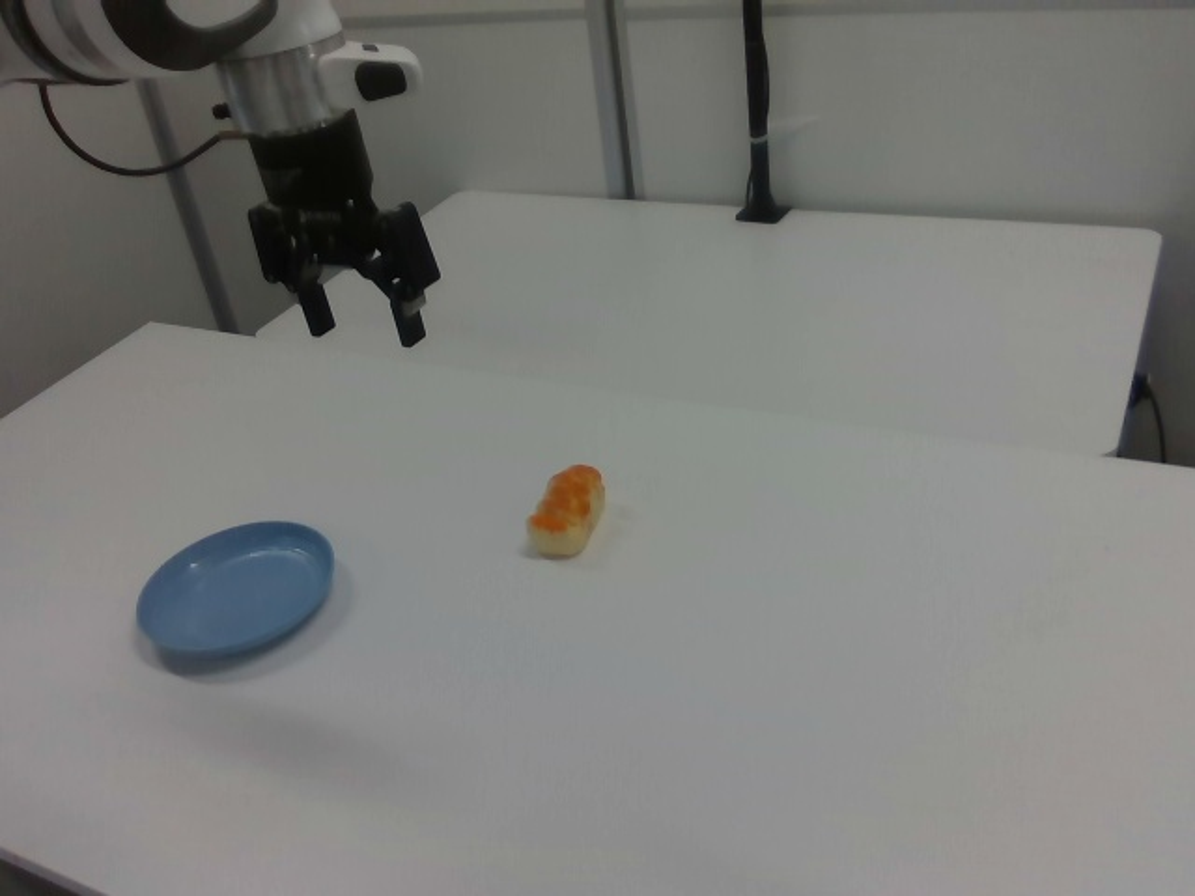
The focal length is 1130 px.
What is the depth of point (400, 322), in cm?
81.9
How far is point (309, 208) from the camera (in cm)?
77.2
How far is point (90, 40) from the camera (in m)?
0.641
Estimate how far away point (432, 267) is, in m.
0.803
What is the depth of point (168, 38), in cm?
63.7
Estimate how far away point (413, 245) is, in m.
0.787
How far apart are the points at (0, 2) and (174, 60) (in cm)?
11.3
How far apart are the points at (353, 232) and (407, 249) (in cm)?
4.4
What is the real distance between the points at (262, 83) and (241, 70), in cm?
1.5
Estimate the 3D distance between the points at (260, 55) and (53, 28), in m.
0.120
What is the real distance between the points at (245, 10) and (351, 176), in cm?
13.8
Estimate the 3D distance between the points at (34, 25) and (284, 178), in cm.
17.0
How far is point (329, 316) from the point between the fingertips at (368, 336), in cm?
4.5
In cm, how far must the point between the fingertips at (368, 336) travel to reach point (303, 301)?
5.6
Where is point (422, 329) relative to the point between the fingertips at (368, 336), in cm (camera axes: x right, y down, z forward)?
4.6, -0.2, -3.3
